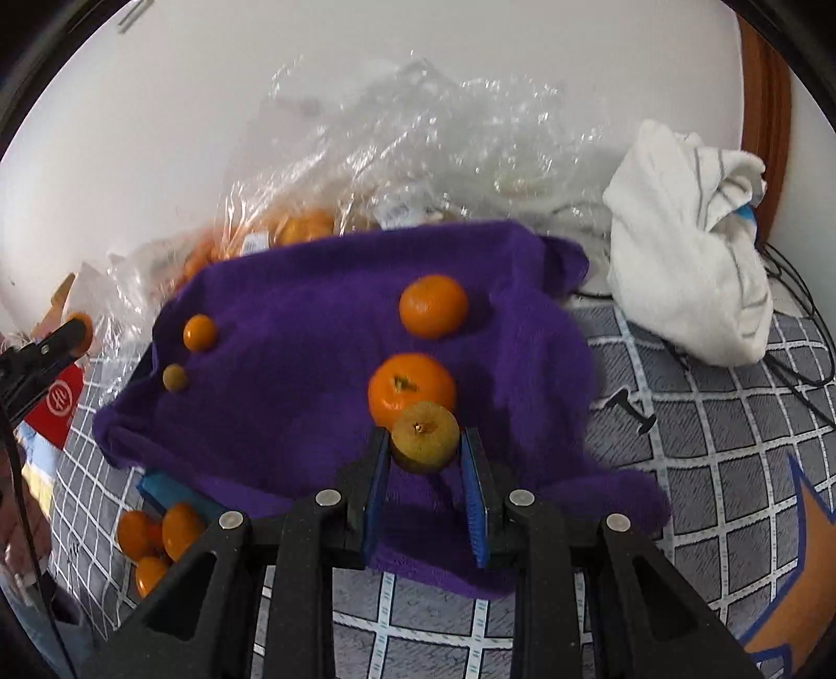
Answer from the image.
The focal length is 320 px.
Input: Tell me whether the towel at 271,413 is left or right of the small greenish-brown fruit at 425,432 in the image.
a) left
b) right
Output: a
Input: Relative to where the white cloth at 686,277 is in the frame, is the small greenish-brown fruit at 425,432 up or down?
a) down
b) up
Output: a
Input: The towel at 271,413 is the goal: which vertical direction on screen gets the white cloth at 686,277 there?
a) up
b) down
Output: b
Input: Is the small greenish-brown fruit at 425,432 too wide to fit between gripper fingers opened all the way to 1.1 cm?
a) Yes
b) No
Output: a
Input: If the white cloth at 686,277 stays put, which way does the towel at 271,413 go to reach it, right or left?
a) right
b) left
Output: a
Input: Relative to the towel at 271,413, is the small greenish-brown fruit at 425,432 closer to or farther from the camera?
a) farther
b) closer
Output: b
